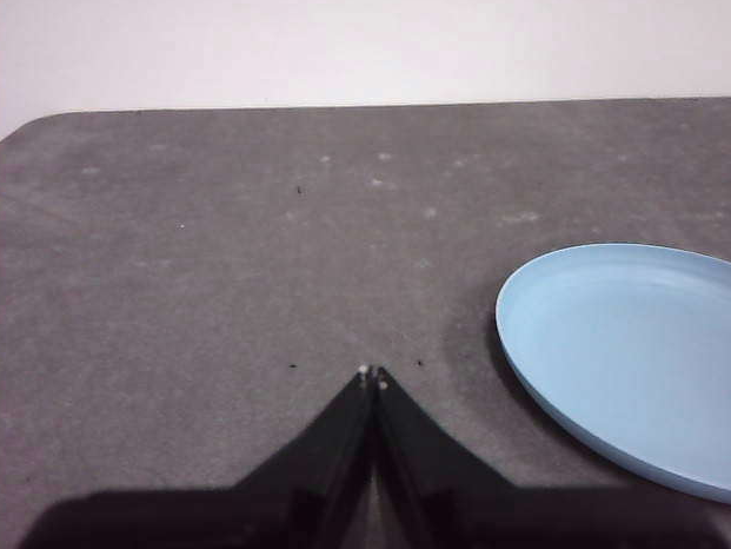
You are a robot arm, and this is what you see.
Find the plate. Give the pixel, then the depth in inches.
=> (632,348), 12 inches
